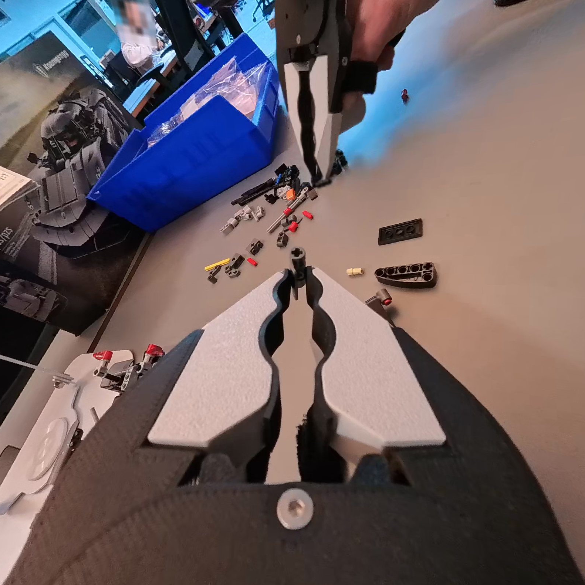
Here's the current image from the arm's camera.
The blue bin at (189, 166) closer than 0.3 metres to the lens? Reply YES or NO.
NO
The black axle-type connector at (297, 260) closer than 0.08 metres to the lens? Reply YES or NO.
NO
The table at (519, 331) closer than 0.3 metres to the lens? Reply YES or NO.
YES
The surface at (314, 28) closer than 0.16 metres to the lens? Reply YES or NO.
NO
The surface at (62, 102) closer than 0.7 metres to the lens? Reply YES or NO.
YES
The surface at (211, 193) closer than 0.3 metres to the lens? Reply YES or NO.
NO
